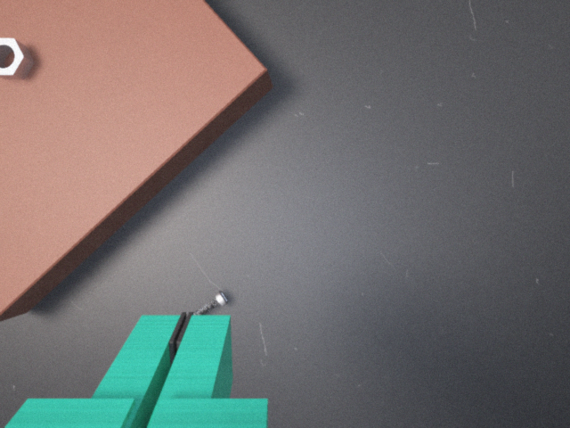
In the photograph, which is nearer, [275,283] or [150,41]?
[150,41]

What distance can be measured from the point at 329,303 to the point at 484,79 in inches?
5.30

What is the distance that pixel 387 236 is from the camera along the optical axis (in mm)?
234

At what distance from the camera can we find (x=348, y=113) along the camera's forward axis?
0.24 m

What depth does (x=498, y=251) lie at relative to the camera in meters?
0.23

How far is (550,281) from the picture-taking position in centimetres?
22.8

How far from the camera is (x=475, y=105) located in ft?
0.76

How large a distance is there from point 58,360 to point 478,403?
21.5 centimetres

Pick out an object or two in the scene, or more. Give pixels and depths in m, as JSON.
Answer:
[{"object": "bolt", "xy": [212, 304], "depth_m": 0.234}, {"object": "box", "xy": [105, 123], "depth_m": 0.214}, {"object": "nut", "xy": [20, 61], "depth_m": 0.208}]

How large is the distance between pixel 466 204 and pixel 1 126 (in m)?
0.22

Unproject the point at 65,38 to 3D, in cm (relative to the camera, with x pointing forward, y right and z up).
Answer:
(21.5, -10.1, 8.0)

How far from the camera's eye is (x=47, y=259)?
0.706ft

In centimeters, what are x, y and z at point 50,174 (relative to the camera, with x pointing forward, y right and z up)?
(21.5, -10.8, 1.8)

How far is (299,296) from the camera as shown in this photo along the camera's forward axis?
0.24 meters

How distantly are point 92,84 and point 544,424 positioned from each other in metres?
0.27

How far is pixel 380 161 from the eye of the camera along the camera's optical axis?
0.23 meters

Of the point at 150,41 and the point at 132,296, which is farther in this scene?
the point at 132,296
